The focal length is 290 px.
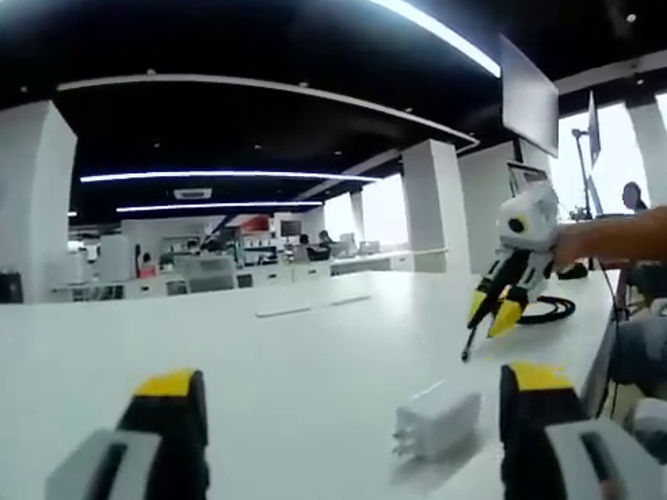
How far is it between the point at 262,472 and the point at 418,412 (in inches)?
4.14

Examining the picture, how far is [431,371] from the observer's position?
10.44 inches

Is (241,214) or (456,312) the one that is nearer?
(456,312)

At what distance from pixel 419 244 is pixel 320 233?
2168mm

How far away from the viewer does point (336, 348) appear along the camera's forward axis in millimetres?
378

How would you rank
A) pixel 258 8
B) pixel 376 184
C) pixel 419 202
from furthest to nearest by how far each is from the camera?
pixel 376 184, pixel 419 202, pixel 258 8

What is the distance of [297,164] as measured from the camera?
5.510m

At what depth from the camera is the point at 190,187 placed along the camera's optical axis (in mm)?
5626

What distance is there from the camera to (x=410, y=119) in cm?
406.6

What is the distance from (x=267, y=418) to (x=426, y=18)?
2.487 meters

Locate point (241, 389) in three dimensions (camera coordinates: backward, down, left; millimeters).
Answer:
(-264, 147, 97)

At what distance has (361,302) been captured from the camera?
68.8 cm

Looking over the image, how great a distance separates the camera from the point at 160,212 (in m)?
5.605

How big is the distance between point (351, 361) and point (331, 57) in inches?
121.62

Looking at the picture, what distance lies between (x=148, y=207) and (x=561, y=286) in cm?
680.0

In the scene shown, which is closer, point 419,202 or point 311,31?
point 311,31

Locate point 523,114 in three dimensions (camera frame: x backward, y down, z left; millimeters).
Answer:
(-773, -484, -680)

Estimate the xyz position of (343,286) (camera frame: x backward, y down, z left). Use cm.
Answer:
(-100.8, 12.9, -3.5)

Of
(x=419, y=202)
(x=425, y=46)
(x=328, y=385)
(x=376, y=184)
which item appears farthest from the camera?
(x=376, y=184)

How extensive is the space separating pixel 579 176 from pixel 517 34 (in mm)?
2610

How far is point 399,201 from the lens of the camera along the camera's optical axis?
609.8 cm

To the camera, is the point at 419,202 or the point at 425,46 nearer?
the point at 425,46

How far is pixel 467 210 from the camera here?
552.8 centimetres
